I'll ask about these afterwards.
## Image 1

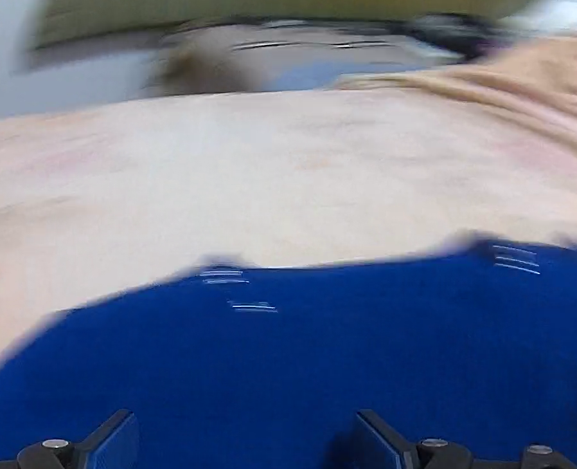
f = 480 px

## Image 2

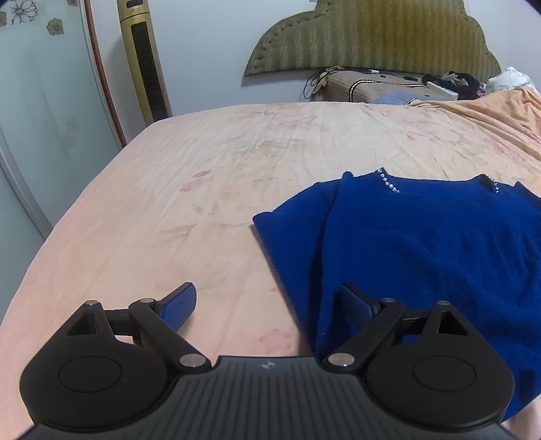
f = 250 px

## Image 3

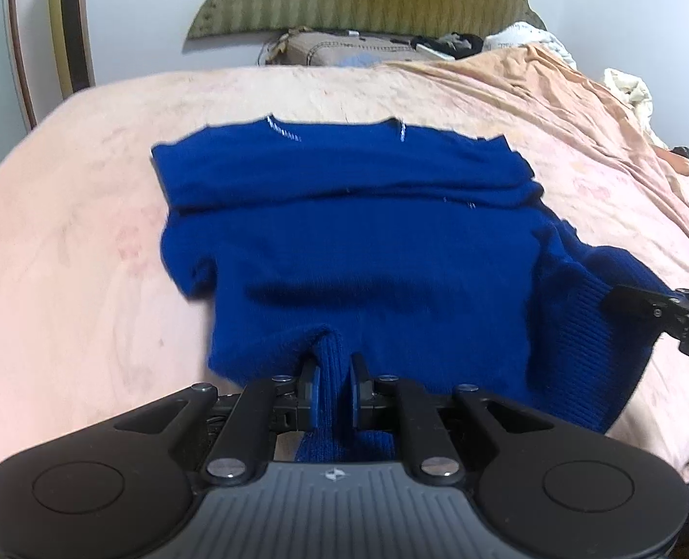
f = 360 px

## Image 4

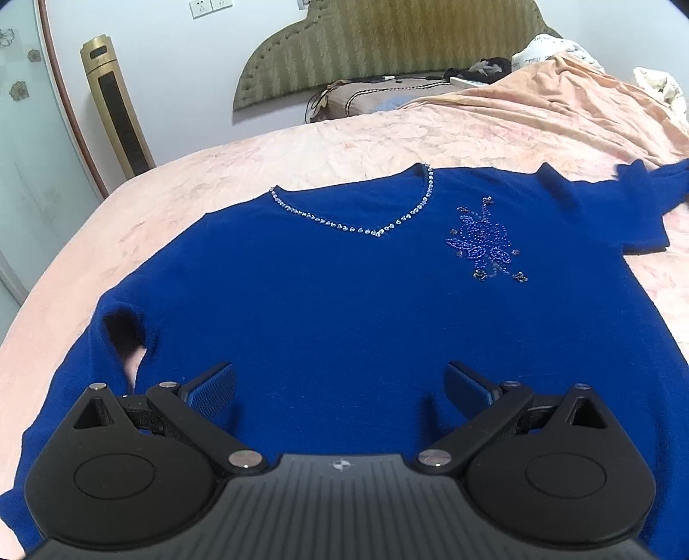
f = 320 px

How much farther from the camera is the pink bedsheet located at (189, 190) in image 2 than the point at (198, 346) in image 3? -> 80 millimetres
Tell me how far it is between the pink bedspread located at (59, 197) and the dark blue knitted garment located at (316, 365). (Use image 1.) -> 234 millimetres
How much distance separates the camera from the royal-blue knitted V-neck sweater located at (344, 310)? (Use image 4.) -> 227 millimetres
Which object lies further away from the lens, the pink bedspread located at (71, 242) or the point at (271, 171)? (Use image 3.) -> the point at (271, 171)
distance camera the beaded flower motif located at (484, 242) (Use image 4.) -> 258 millimetres
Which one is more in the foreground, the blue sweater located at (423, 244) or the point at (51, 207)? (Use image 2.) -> the blue sweater located at (423, 244)
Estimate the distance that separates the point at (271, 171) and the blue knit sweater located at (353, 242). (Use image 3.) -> 127 millimetres
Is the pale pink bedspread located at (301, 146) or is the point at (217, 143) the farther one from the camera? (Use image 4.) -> the point at (217, 143)
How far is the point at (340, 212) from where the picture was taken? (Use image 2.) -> 217 millimetres
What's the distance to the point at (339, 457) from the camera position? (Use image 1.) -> 165 millimetres
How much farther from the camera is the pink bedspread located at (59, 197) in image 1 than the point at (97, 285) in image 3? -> 86 millimetres
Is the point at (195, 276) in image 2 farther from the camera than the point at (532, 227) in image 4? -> no
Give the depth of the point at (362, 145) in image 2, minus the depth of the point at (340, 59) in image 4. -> -782 millimetres
